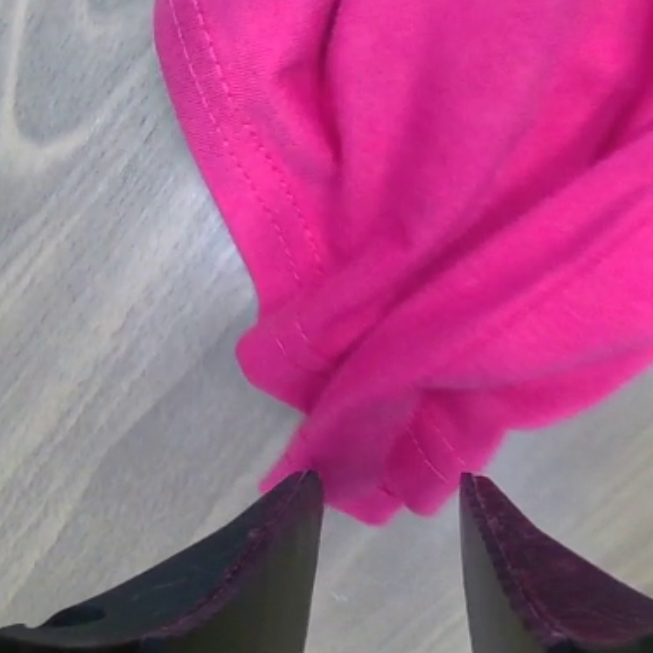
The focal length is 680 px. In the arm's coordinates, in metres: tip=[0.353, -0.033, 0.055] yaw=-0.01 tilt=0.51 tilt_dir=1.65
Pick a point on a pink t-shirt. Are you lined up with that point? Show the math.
Pink t-shirt: pixel (549, 194)
Where the gripper would land: (396, 442)
Offset right in the image ≈ 0.035 m
Offset up in the image ≈ 0.059 m
Image right, in the arm's axes = (cos(yaw), sin(yaw)) = (cos(-0.01), sin(-0.01)) = (1.000, -0.010)
Image up, in the arm's axes = (-sin(yaw), cos(yaw)) = (0.010, 1.000)
Move = offset right × image right + offset up × image up = 0.035 × (1.000, -0.010) + 0.059 × (0.010, 1.000) = (0.036, 0.059) m
Target = tip + move = (0.353, -0.033) + (0.036, 0.059) = (0.389, 0.026) m
Length of the move = √(0.036² + 0.059²) = 0.069 m
Lined up (within 0.02 m)? 0.069 ≥ 0.02, so no
